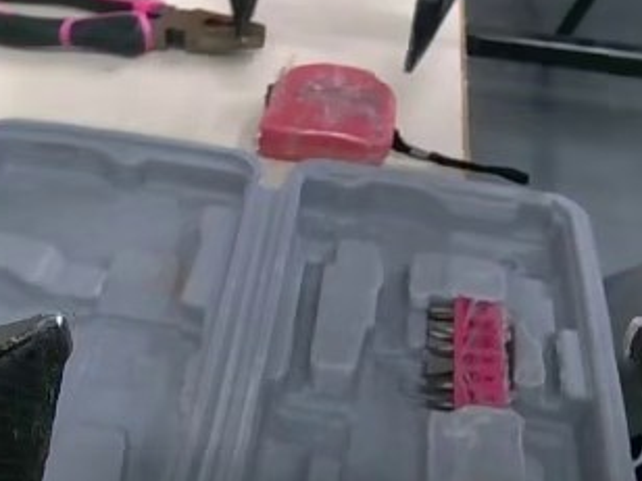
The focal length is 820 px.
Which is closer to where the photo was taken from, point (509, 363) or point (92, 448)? Point (92, 448).
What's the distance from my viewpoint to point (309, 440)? ~251 mm.
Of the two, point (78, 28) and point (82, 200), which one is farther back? Point (78, 28).
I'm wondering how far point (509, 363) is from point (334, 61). ~211 mm.
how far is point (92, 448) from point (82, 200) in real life ~119 mm.
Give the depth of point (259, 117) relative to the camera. ~389 mm.
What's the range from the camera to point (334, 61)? ~430 mm.
